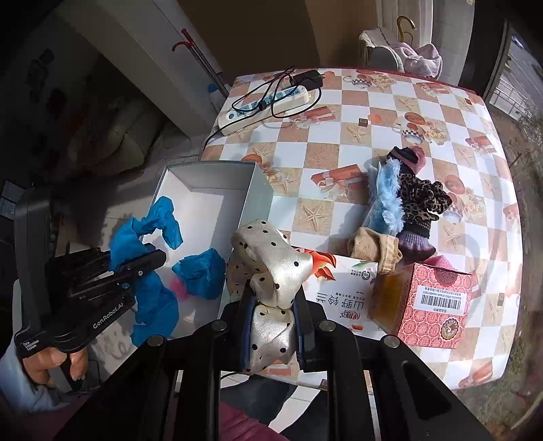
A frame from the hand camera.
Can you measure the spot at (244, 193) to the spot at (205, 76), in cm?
Around 116.0 cm, point to point.
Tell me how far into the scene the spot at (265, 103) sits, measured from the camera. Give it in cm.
Around 39.8 cm.
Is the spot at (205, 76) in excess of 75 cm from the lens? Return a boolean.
True
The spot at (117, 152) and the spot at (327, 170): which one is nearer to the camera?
The spot at (327, 170) is closer to the camera.
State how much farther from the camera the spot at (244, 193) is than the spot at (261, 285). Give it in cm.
29.9 cm.
